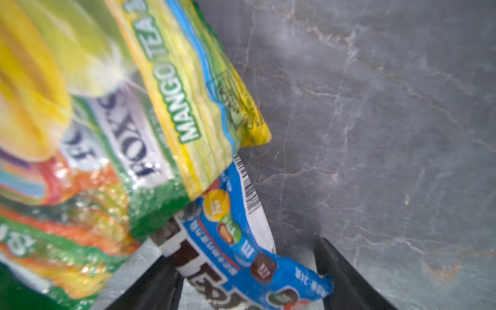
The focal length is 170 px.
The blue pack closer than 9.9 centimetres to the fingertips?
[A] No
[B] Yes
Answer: B
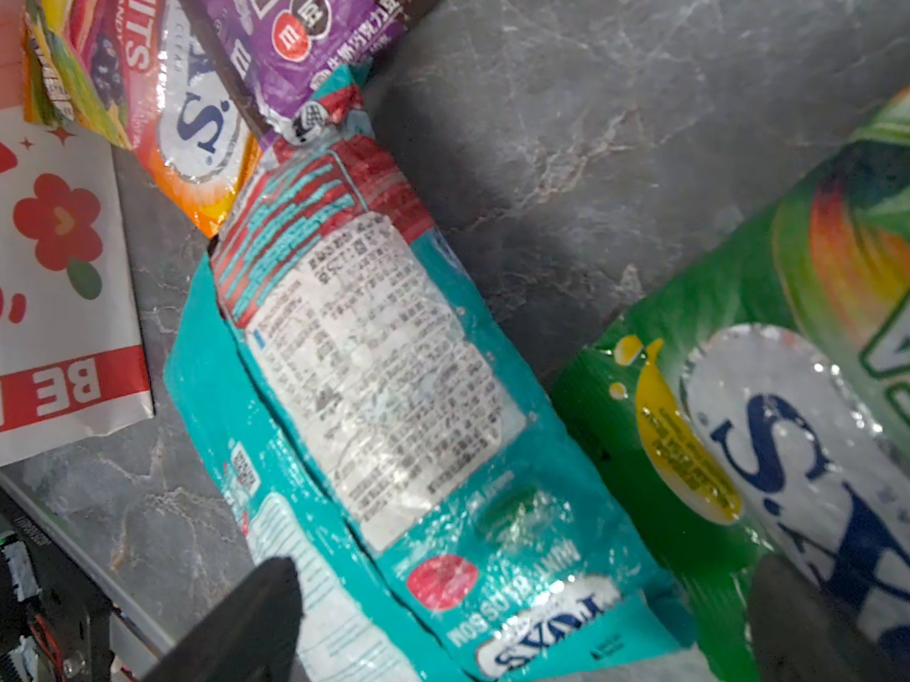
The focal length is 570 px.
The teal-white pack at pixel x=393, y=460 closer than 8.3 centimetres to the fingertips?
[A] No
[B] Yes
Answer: B
